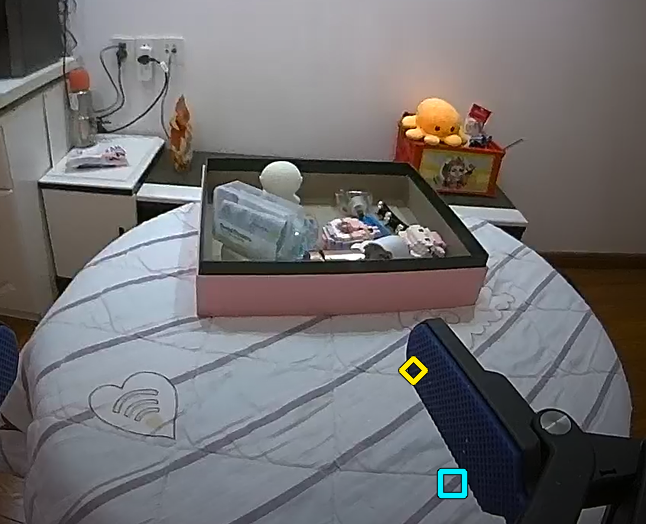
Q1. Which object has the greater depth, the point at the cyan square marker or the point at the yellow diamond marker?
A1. The point at the cyan square marker

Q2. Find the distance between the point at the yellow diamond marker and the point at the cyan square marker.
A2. 0.24 m

